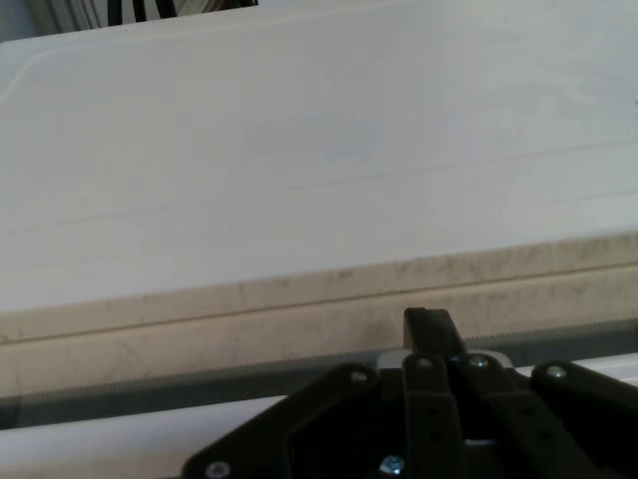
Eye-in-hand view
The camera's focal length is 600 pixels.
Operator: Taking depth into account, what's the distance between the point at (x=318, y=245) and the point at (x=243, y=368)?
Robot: The 3D distance between the point at (x=318, y=245) and the point at (x=243, y=368) comes to 6.3 centimeters.
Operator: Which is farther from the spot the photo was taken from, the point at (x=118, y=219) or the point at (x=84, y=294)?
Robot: When the point at (x=118, y=219) and the point at (x=84, y=294) are compared by camera distance, the farther is the point at (x=118, y=219).
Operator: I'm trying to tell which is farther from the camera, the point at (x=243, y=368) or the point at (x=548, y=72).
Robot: Comparing how far the point at (x=243, y=368) and the point at (x=548, y=72) are from the camera, the farther is the point at (x=548, y=72).
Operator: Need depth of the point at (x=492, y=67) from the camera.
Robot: The camera sees the point at (x=492, y=67) at a depth of 35.1 centimeters.
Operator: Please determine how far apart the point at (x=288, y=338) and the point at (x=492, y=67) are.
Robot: Between the point at (x=288, y=338) and the point at (x=492, y=67), the distance is 20.7 centimeters.
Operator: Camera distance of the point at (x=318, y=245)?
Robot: The camera's distance to the point at (x=318, y=245) comes out to 24.5 centimeters.
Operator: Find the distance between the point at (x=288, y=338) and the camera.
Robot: The range from the camera to the point at (x=288, y=338) is 25.0 centimeters.
